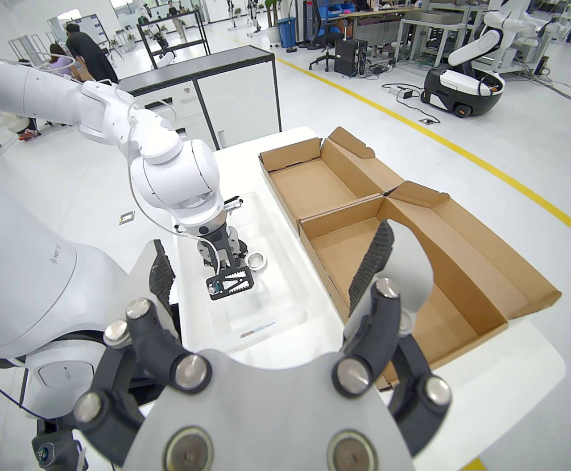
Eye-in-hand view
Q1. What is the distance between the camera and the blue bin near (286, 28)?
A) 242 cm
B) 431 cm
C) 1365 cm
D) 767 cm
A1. B)

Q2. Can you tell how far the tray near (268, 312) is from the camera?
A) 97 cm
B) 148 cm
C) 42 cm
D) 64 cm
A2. C)

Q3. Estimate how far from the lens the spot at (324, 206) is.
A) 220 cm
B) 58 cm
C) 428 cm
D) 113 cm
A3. B)

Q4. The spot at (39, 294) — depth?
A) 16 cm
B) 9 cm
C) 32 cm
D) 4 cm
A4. C)

